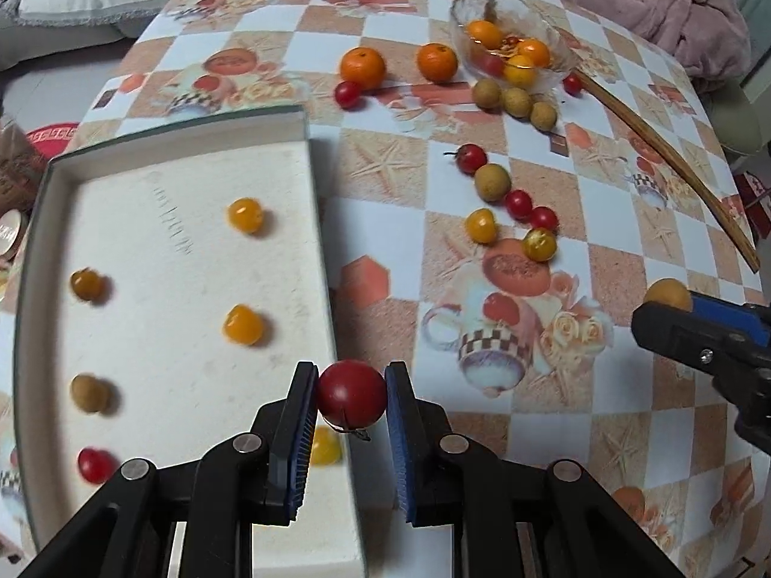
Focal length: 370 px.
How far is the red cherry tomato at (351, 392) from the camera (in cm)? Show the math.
Actual size ≈ 2.2 cm
Edges: (351, 359), (351, 430)
Apparent size = 430 − 359 = 71 px
Distance = focal length × actual size ÷ apparent size = 370 × 2.2 ÷ 71 = 11.5 cm
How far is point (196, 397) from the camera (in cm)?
19.2
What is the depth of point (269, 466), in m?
0.073
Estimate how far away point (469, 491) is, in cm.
6.3
